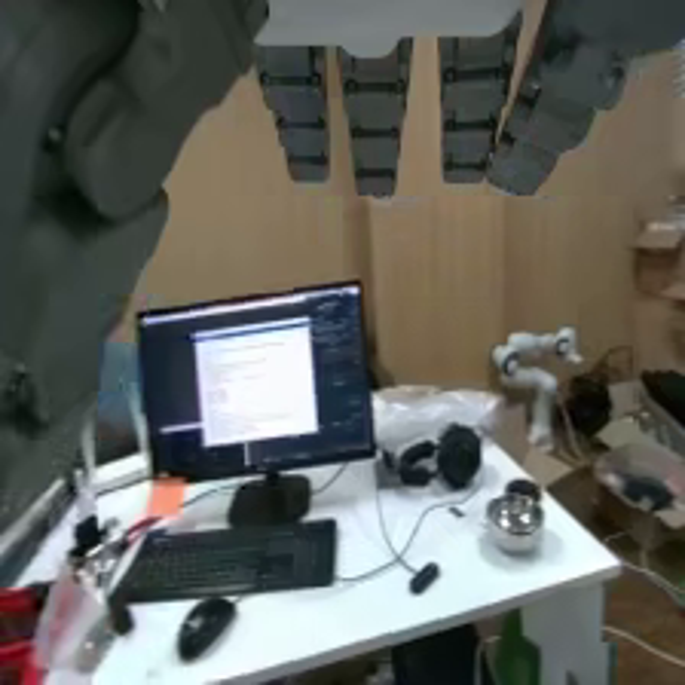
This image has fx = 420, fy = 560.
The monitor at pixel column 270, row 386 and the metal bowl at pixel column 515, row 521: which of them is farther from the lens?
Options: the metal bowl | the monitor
the monitor
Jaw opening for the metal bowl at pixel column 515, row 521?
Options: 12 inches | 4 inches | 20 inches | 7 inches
4 inches
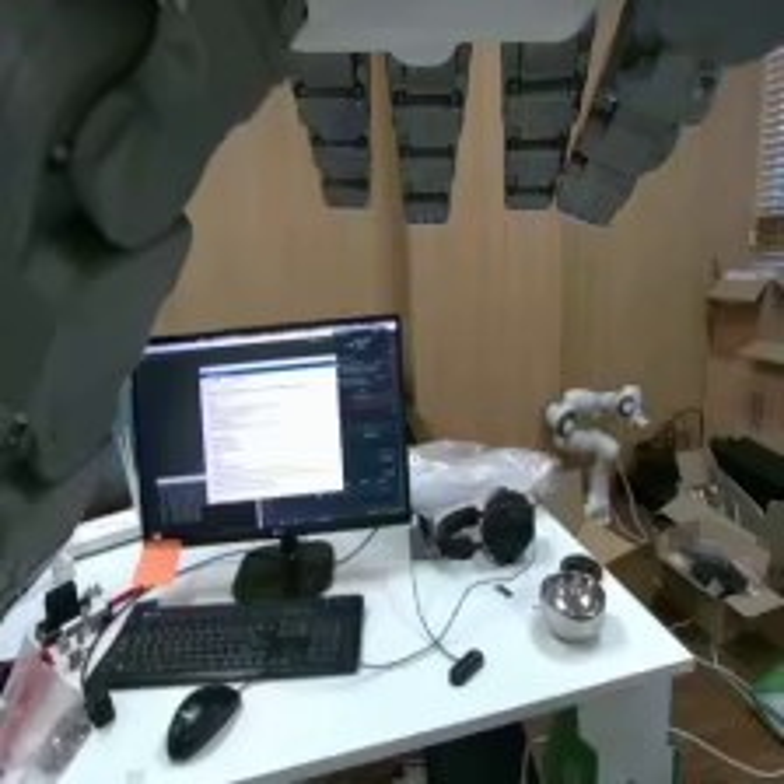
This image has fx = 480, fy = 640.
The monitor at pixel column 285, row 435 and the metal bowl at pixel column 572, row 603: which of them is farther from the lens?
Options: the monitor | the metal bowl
the monitor
